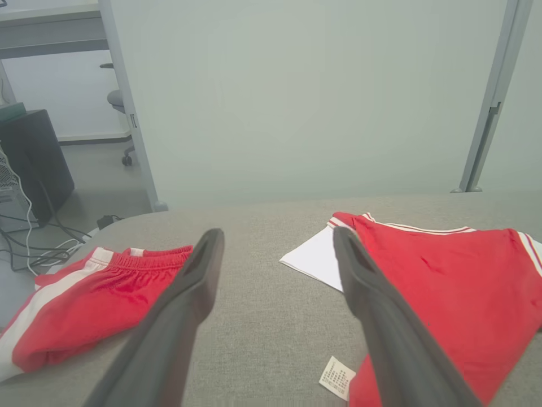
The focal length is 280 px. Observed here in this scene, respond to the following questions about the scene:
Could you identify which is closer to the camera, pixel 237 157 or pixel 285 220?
pixel 285 220

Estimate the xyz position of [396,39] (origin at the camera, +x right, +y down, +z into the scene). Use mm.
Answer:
(311, -408, 684)

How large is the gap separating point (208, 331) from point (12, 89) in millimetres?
3474

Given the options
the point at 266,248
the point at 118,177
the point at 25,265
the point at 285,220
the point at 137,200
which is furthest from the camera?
the point at 118,177

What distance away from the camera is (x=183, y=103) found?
75.1 centimetres

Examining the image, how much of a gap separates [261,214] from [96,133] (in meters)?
2.91

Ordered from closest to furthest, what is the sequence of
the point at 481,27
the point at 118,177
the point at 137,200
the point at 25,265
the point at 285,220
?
the point at 285,220 < the point at 481,27 < the point at 25,265 < the point at 137,200 < the point at 118,177

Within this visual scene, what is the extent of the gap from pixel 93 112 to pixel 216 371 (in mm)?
3100

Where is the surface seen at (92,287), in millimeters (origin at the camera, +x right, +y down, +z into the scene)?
(-183, 86, 284)

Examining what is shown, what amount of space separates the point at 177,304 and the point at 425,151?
900mm

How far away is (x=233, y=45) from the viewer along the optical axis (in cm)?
69.1

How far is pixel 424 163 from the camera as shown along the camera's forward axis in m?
0.83

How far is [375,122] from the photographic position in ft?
2.54

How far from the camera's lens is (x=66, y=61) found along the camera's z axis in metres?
2.45

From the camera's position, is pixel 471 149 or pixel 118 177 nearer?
pixel 471 149

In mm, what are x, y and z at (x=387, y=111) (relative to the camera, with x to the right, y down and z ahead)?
(320, -254, 760)

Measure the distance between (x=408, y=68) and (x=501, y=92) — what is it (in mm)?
289

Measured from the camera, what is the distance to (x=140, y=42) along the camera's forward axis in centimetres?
68.8

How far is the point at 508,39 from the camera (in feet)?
2.23

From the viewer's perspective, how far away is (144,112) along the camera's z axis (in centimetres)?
76.1

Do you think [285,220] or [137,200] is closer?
[285,220]

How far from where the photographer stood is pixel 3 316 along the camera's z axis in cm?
82.2

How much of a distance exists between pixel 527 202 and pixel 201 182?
78.2cm
